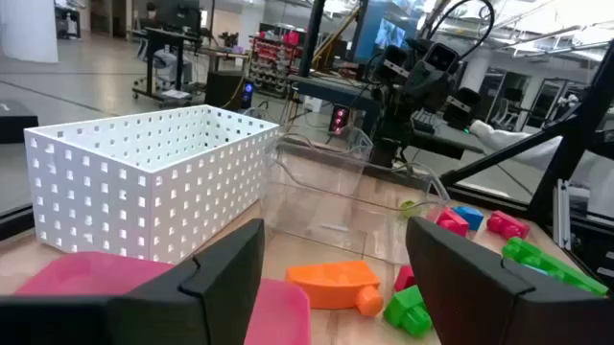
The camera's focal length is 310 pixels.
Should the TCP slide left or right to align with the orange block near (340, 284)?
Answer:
For the orange block near (340, 284), it's right.
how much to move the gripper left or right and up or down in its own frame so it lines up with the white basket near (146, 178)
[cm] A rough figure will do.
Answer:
Shift 15 cm left and 4 cm down.
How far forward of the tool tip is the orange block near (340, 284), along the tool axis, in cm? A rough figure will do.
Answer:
Still 16 cm.
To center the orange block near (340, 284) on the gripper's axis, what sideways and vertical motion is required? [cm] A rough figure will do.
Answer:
The gripper should go 2 cm right and 16 cm down.
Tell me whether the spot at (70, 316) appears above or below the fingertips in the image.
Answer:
In the image, the spot at (70, 316) is below the fingertips.
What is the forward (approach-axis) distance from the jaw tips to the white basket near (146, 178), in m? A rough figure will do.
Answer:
0.15 m from the fingertips.
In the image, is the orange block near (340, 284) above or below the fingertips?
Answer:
The orange block near (340, 284) appears below the fingertips in the image.
